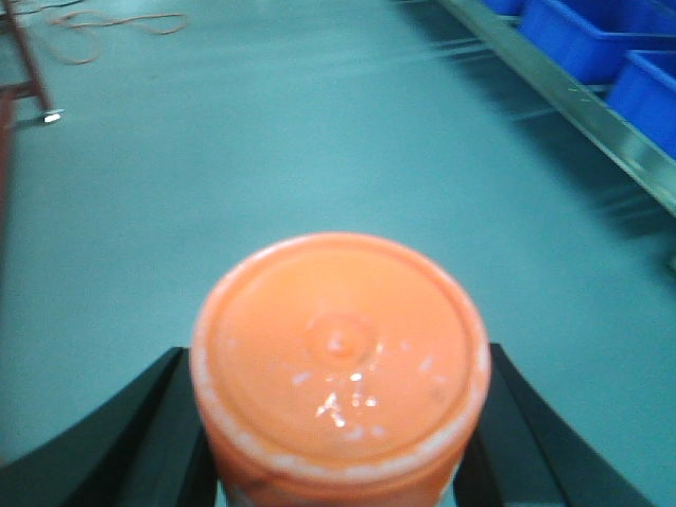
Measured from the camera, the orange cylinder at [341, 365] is 0.3ft away.
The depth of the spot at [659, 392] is 4.3ft.
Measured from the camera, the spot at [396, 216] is 5.3ft away.
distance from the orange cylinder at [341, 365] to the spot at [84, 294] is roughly 4.7ft
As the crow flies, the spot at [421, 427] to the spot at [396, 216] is 5.1ft.
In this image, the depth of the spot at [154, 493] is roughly 0.3ft.
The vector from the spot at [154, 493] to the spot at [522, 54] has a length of 6.1ft.
